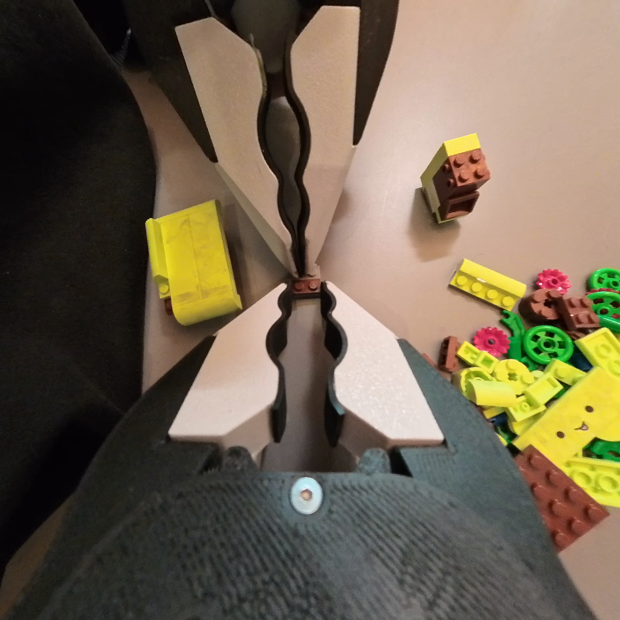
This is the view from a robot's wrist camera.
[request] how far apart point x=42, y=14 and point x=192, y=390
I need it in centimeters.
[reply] 19.5 centimeters
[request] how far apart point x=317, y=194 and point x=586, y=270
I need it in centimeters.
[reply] 15.1 centimeters
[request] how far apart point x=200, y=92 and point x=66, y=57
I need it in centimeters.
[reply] 10.7 centimeters
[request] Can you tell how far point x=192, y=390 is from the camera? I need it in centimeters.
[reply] 7.4 centimeters
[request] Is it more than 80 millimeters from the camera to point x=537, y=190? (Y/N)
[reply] Y
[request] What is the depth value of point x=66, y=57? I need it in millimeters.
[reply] 137 millimeters
